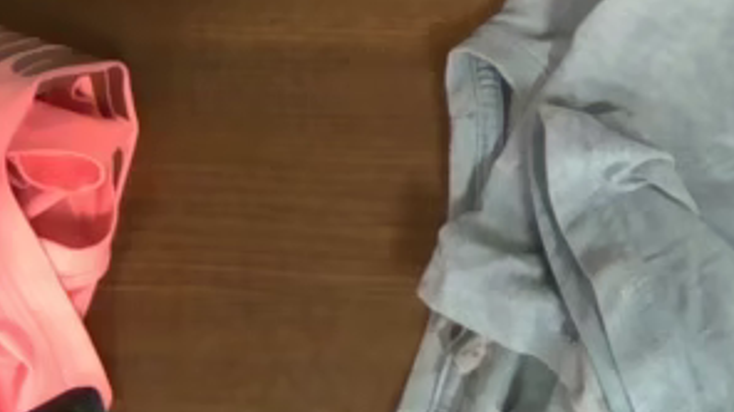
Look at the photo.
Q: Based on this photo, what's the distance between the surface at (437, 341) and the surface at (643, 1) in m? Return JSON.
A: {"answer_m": 0.149}
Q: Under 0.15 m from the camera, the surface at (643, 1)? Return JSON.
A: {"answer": false}
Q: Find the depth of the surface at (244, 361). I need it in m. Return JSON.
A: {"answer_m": 0.333}
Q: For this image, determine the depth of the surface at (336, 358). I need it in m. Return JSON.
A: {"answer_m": 0.322}
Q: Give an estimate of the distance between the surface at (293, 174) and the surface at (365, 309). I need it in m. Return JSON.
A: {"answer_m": 0.062}
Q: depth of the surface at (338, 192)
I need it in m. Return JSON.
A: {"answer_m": 0.331}
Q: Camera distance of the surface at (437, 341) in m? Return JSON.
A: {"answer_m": 0.309}
